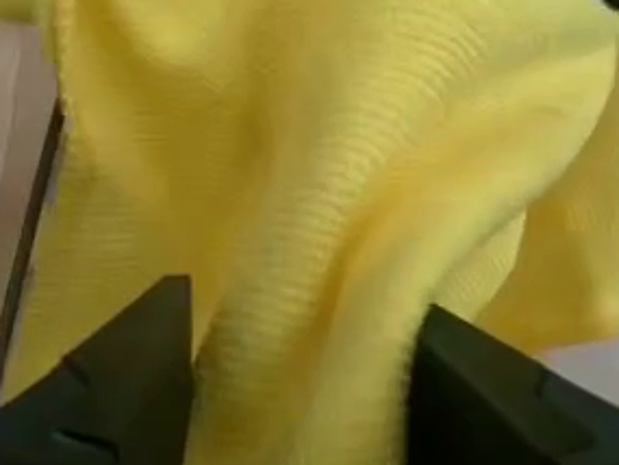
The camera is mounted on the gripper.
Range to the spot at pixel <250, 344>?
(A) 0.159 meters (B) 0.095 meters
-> B
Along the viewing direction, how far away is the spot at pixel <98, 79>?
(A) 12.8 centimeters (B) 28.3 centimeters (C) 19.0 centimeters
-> A
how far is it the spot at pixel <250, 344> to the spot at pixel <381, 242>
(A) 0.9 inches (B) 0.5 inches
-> A
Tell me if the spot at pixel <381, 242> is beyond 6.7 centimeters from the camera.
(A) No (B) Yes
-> B
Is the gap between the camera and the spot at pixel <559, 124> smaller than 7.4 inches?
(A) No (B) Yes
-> B
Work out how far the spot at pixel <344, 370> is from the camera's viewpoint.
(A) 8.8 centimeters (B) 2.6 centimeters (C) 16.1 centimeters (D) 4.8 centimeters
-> A
